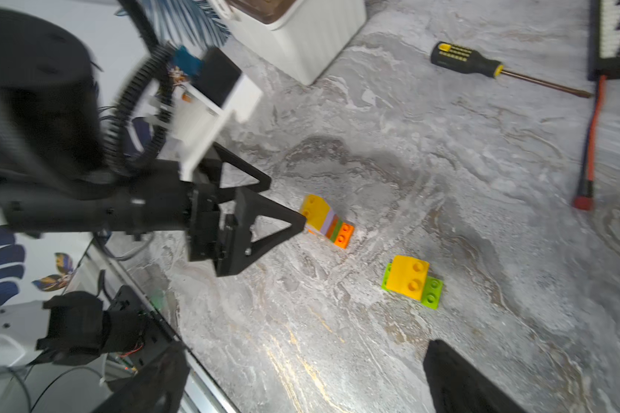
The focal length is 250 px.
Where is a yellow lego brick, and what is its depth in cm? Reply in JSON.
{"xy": [410, 269], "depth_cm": 22.1}
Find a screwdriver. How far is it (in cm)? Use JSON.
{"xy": [462, 59], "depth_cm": 34.9}
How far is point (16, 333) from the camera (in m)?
0.305
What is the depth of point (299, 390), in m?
0.319
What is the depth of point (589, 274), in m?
0.244
